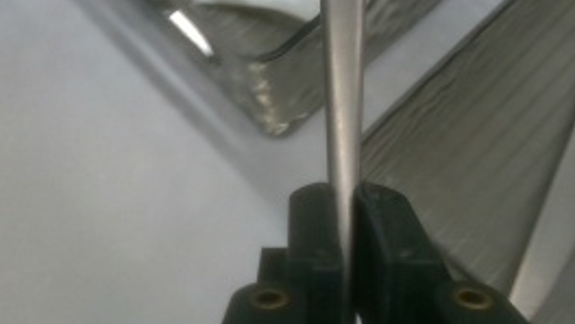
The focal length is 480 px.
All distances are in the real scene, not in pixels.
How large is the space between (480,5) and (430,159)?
0.315ft

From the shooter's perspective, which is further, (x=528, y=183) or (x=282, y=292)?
(x=528, y=183)

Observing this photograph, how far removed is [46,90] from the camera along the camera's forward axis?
0.25 metres

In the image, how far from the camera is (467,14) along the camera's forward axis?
0.26m

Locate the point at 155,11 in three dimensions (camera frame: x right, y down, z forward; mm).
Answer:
(-66, -75, 245)

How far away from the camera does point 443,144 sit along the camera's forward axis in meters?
0.23

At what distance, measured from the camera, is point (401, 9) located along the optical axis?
223mm

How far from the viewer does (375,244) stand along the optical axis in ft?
0.25

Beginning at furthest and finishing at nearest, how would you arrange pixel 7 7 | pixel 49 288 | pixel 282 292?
pixel 7 7
pixel 49 288
pixel 282 292

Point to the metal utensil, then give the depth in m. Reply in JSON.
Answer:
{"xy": [343, 59], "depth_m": 0.090}

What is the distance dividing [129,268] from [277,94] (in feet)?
0.35

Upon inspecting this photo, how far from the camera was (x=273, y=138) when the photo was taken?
0.782ft

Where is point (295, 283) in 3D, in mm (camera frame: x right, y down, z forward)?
(1, 19, 71)

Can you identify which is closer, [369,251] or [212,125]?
[369,251]

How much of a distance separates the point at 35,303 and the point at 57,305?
1.0 centimetres

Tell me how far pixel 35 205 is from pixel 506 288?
8.89 inches

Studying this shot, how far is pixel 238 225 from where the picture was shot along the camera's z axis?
0.23 meters

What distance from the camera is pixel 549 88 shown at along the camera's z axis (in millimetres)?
240
